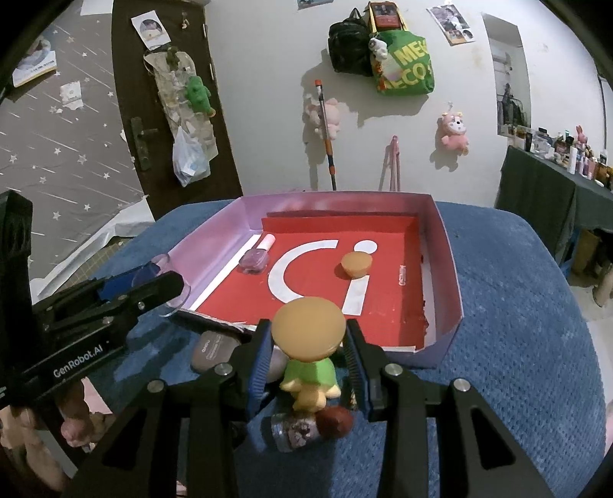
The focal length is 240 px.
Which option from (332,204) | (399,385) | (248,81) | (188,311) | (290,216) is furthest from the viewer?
(248,81)

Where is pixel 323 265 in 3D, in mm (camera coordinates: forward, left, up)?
(310, -21, 1)

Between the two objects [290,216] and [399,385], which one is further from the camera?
[290,216]

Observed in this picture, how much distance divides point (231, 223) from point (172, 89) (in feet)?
3.511

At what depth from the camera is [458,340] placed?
18.3cm

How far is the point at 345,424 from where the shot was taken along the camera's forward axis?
13.3 centimetres

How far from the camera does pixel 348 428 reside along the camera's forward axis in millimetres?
132

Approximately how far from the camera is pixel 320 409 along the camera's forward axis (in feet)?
0.486

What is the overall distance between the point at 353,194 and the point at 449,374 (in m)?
0.265

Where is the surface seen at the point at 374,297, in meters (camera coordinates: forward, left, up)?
(0.246, -0.072, -0.034)

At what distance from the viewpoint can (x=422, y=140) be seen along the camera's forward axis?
1.115 metres

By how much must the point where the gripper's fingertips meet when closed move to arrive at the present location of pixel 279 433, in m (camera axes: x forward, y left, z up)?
(0.000, 0.020, -0.077)

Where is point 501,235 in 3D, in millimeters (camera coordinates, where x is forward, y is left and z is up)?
(297, -330, 52)

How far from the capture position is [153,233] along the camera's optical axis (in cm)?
55.2

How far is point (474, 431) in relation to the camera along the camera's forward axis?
45mm

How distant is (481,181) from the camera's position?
1128 millimetres

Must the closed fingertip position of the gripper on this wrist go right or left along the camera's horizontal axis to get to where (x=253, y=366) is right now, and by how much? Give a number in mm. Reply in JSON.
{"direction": "left", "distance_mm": 21}

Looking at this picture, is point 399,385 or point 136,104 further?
point 136,104

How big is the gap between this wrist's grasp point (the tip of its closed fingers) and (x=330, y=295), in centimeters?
13.7

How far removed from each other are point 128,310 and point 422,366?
0.219 metres

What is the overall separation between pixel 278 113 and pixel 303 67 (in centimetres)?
34.2

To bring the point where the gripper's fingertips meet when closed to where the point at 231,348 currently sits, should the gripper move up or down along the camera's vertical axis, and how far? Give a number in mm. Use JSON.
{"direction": "down", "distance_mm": 41}

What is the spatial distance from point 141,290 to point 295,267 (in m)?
0.215

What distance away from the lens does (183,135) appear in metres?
0.923

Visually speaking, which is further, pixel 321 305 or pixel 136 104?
pixel 136 104

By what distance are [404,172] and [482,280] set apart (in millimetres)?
1253

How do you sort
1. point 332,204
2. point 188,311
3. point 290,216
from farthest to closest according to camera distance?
point 290,216, point 332,204, point 188,311
